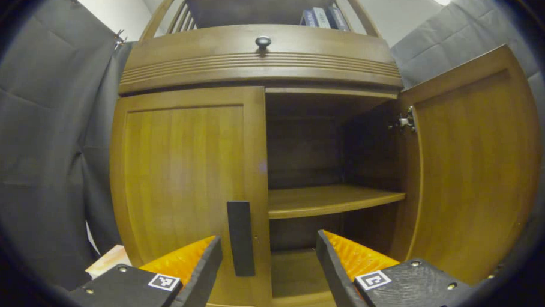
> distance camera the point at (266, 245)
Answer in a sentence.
The point at (266, 245) appears at a camera distance of 11.9 centimetres.
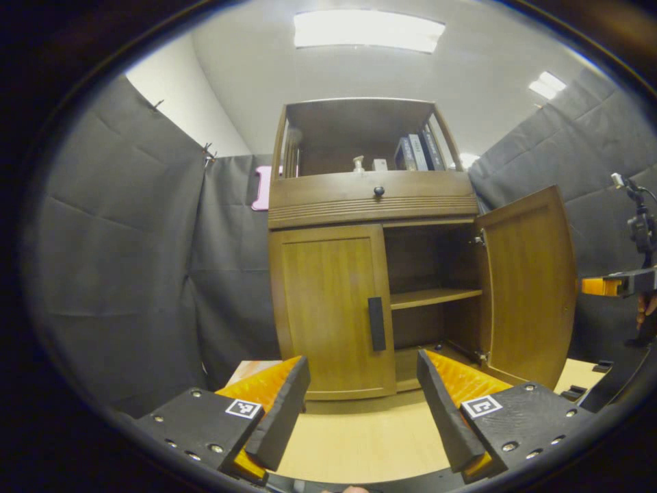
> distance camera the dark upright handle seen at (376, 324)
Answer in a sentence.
The dark upright handle seen at (376, 324) appears at a camera distance of 20.5 centimetres.
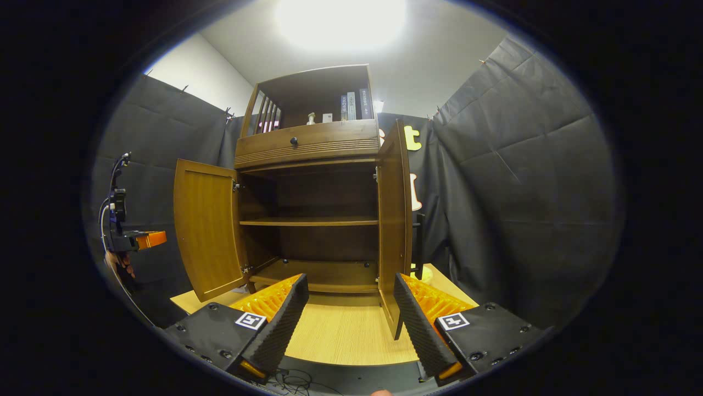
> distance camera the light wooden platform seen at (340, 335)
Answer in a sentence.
The light wooden platform seen at (340, 335) appears at a camera distance of 39.5 centimetres.
